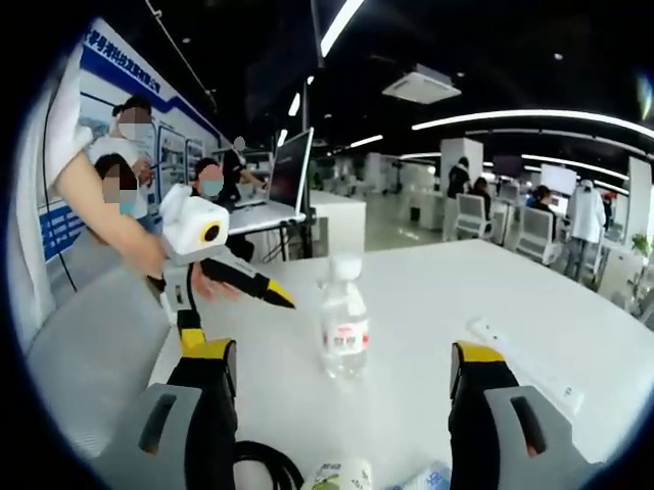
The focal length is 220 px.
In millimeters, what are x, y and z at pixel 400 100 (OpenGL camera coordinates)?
(1166, 2921, -3407)

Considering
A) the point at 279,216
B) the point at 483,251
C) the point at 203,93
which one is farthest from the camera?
the point at 203,93

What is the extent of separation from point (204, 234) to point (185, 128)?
3.925 m

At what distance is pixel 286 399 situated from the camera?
22.5 cm

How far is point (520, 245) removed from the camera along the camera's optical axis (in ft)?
6.240

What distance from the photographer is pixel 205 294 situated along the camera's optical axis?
0.860ft

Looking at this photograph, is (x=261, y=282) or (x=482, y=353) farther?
(x=261, y=282)

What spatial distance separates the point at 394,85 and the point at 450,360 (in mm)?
3424

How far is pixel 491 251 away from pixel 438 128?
5.093m

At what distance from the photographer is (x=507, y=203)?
2.660m

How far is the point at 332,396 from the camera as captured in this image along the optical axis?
9.21 inches

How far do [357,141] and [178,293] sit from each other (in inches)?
207.73

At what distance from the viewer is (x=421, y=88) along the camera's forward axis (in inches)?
93.47

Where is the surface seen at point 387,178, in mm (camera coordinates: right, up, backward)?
(1144, 1724, -4974)

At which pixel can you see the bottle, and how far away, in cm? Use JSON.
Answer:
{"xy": [343, 322], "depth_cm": 21.9}

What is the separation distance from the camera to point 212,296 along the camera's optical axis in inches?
10.53

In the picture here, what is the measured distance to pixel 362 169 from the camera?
4.945 meters

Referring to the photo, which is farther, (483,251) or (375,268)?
(483,251)
